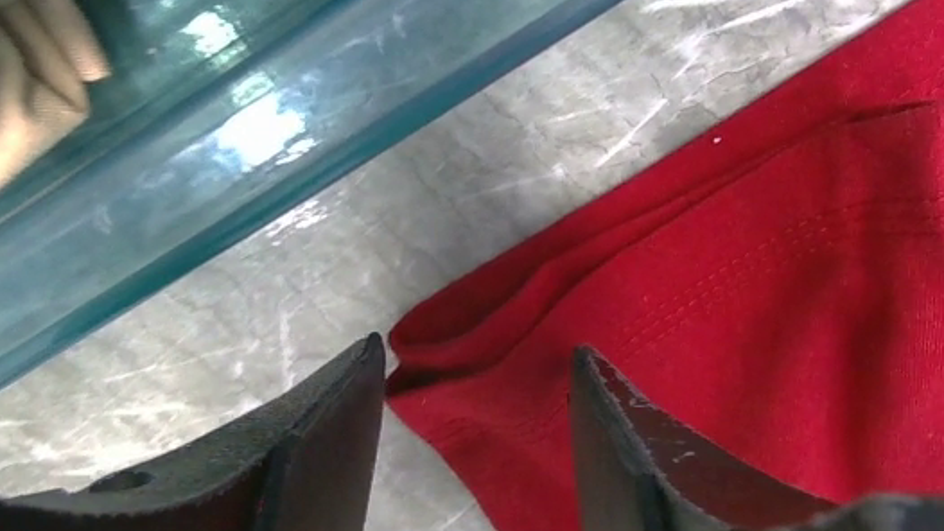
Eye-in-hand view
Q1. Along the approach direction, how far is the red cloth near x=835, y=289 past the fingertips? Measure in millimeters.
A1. Something like 20mm.

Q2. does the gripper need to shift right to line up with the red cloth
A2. yep

